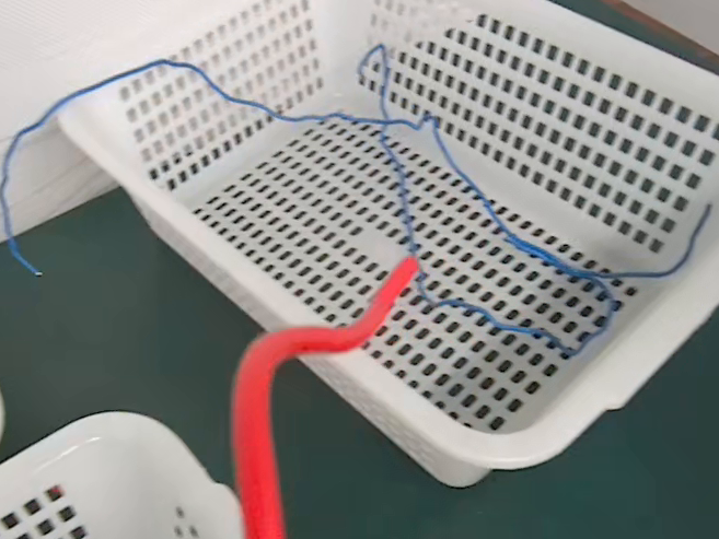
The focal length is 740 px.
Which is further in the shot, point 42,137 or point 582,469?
point 42,137

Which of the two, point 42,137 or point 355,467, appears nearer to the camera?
point 355,467

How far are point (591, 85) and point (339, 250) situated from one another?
0.17 meters

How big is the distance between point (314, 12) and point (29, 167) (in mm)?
233

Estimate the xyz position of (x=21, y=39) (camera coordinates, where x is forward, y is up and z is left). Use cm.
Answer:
(46.4, 13.7, 21.9)

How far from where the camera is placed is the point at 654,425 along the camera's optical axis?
1.400 feet

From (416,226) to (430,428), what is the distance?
0.23m

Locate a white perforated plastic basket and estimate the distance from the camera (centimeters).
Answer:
[130, 428], 29.5 centimeters

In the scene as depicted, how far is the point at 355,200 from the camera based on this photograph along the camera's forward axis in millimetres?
530

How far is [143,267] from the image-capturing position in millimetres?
496

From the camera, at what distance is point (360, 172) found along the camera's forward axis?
54.8cm

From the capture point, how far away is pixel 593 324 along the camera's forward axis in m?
0.47

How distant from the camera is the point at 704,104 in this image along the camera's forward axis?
0.45m

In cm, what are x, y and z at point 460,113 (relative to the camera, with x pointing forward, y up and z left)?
(54.5, 9.7, -6.2)

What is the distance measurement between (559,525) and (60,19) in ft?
1.35

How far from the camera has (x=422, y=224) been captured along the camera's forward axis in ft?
1.69

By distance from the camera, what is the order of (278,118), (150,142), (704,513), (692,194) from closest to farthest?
(704,513)
(692,194)
(150,142)
(278,118)

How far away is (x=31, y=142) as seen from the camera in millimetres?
510
